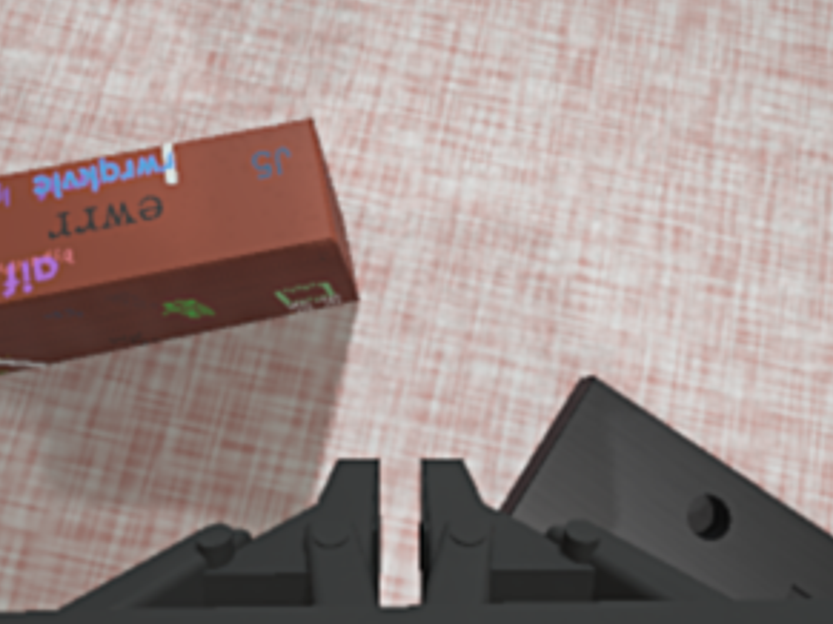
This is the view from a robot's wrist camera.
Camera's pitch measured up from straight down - 8°
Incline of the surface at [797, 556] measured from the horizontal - 0°
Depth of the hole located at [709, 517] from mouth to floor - 8 millimeters
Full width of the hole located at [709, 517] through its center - 10 millimeters
